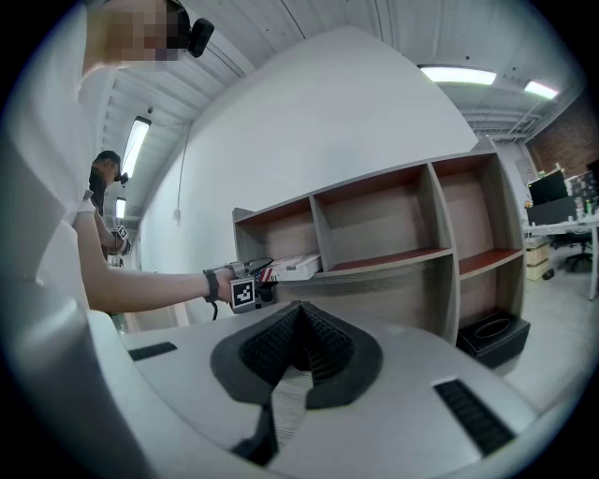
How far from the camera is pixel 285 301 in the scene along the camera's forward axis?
0.56 metres

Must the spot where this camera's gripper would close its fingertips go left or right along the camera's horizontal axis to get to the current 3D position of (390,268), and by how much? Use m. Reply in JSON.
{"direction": "right", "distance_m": 0.292}

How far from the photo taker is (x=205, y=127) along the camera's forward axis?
1051 millimetres

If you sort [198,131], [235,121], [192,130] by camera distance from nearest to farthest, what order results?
[235,121] → [198,131] → [192,130]

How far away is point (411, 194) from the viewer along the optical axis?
1.229 feet

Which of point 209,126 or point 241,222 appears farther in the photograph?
point 209,126

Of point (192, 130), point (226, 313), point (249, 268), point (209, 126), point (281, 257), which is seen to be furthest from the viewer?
point (192, 130)

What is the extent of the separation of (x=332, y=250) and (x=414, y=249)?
26.1 centimetres

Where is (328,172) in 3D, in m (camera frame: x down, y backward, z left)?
(-0.242, -0.509, -0.105)

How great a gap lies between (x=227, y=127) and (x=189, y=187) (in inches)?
24.42

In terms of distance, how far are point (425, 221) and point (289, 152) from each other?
59.8 cm

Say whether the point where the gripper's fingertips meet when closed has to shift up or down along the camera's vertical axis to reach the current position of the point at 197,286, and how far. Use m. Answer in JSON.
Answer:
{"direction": "down", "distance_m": 0.061}

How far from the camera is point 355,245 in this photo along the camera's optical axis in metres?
0.45

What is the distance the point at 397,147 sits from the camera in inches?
15.79

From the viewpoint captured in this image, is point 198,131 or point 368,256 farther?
point 198,131

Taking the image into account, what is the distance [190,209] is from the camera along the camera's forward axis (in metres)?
0.99

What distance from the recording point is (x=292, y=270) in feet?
1.09

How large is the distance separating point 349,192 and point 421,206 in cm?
23.4

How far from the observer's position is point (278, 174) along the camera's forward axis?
60.7 cm

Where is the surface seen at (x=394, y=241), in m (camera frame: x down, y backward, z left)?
(0.020, -0.396, -0.295)

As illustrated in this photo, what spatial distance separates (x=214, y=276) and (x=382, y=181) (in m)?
0.49

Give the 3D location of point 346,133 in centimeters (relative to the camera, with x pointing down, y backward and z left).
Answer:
(-41.2, -48.1, -18.5)

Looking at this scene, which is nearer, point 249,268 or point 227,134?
point 249,268

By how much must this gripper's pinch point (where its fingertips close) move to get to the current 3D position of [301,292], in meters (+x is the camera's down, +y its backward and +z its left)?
(0.167, -0.419, -0.012)

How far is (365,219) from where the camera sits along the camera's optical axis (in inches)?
17.15

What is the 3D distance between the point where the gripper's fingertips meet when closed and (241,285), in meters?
0.19

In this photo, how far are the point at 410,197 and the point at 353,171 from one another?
21.5 centimetres
